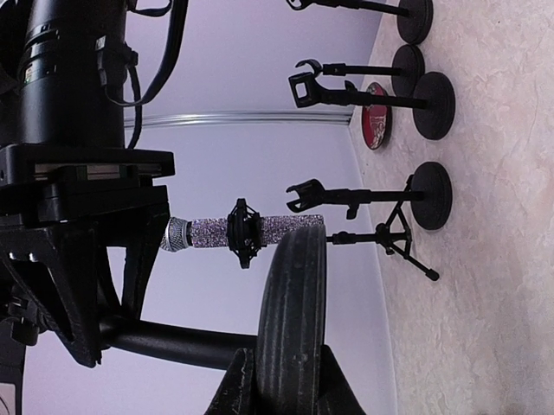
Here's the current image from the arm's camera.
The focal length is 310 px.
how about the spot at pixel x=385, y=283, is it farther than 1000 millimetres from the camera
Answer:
No.
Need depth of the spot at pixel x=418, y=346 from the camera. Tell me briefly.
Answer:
Roughly 487 millimetres.
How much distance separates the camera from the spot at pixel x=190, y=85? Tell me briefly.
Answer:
Roughly 848 millimetres from the viewpoint.
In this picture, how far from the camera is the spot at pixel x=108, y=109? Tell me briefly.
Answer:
The depth is 116 millimetres.
